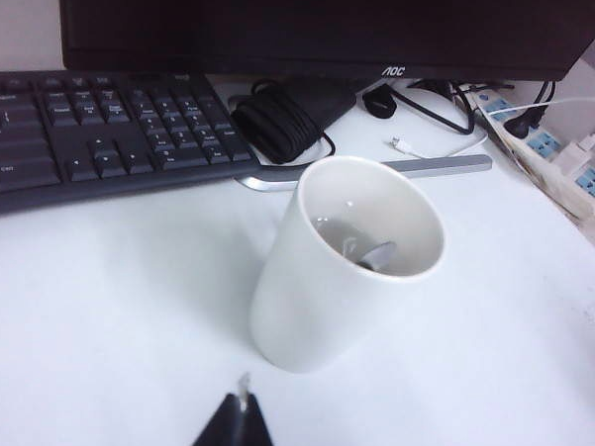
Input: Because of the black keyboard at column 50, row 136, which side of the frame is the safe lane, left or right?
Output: right
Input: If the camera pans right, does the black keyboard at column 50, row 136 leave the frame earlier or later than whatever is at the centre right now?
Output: earlier
